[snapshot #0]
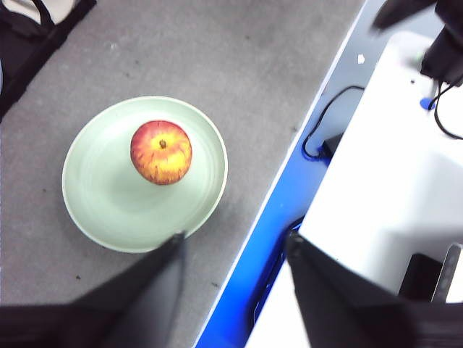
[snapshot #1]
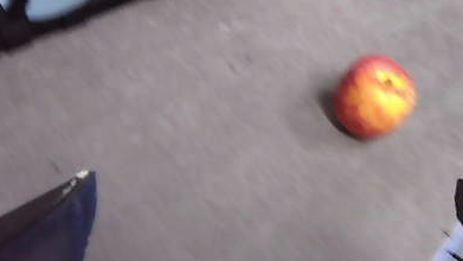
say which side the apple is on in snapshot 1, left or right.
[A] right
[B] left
A
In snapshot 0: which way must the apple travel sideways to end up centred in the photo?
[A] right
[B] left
A
